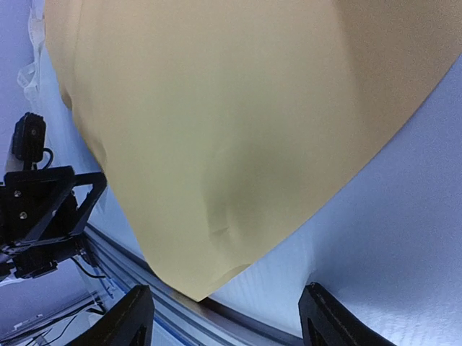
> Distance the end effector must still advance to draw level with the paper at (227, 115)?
3.7 cm
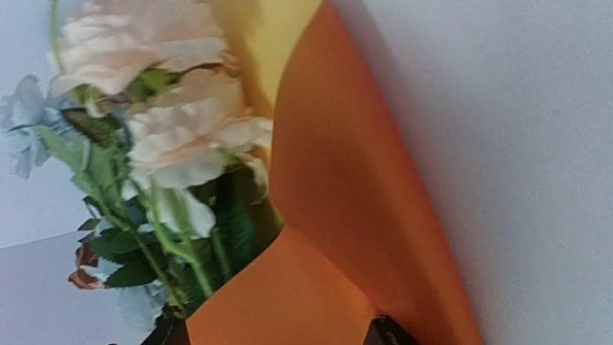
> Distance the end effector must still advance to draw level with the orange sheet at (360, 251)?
1.4 cm
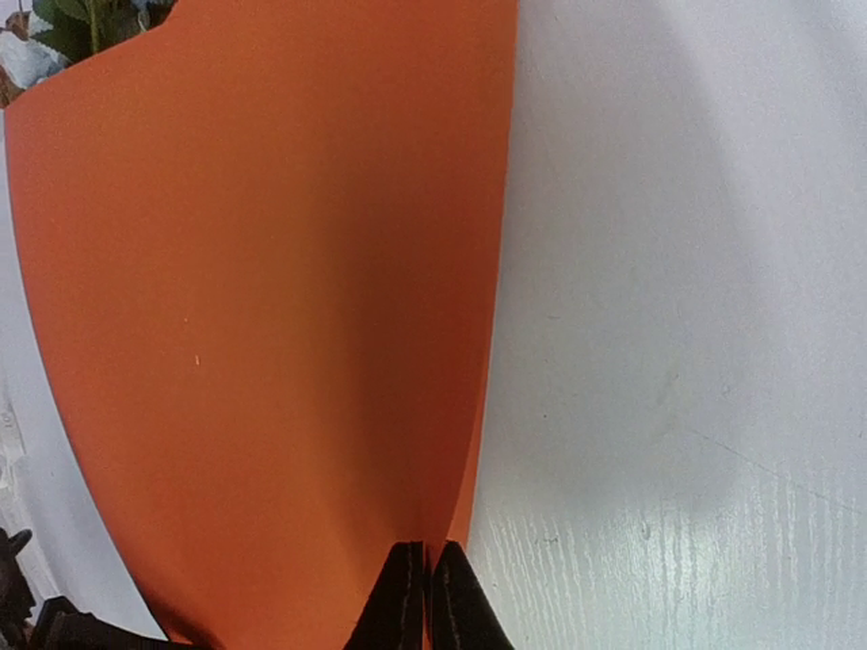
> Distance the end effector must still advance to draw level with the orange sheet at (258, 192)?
8.6 cm
